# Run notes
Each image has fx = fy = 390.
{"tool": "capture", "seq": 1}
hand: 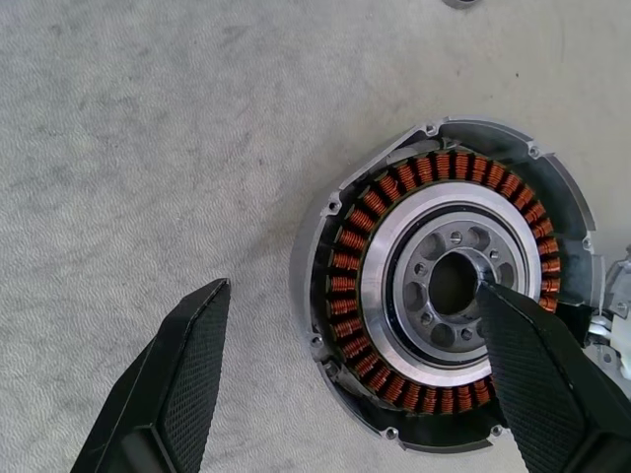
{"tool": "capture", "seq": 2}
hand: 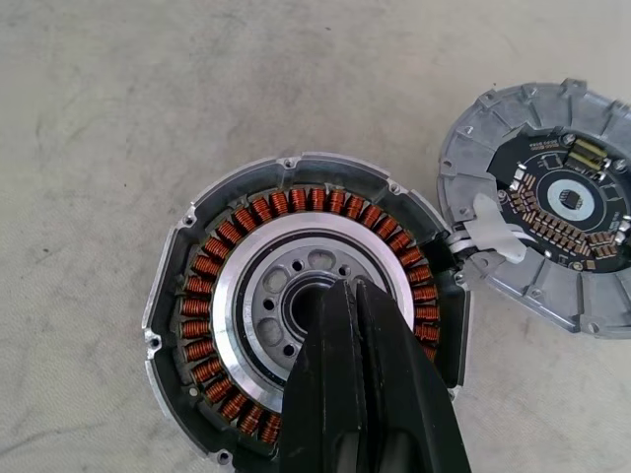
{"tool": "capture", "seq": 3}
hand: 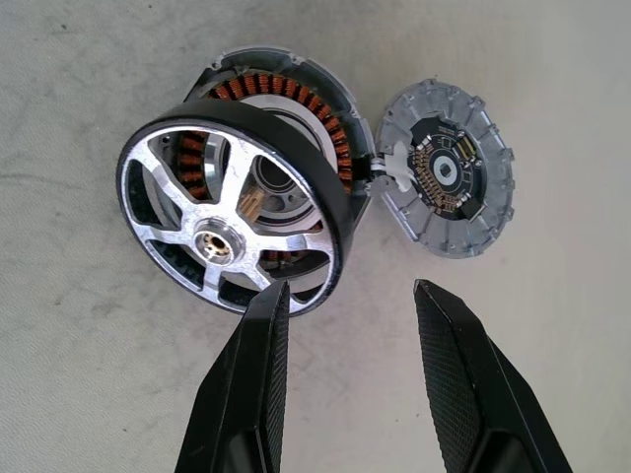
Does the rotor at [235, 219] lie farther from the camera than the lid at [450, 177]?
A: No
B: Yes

A: No

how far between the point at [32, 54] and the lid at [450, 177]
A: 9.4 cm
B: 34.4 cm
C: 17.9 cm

C: 17.9 cm

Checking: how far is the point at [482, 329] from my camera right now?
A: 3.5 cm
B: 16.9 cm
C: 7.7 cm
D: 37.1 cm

C: 7.7 cm

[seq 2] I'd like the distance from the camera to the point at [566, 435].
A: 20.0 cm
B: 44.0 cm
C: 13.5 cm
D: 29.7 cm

C: 13.5 cm

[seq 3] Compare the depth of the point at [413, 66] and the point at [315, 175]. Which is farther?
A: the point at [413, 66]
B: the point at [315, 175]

A: the point at [413, 66]

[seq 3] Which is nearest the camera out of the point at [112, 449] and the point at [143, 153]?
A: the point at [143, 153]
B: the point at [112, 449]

A: the point at [143, 153]

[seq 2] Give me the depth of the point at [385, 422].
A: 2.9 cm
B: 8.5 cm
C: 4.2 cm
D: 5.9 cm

D: 5.9 cm

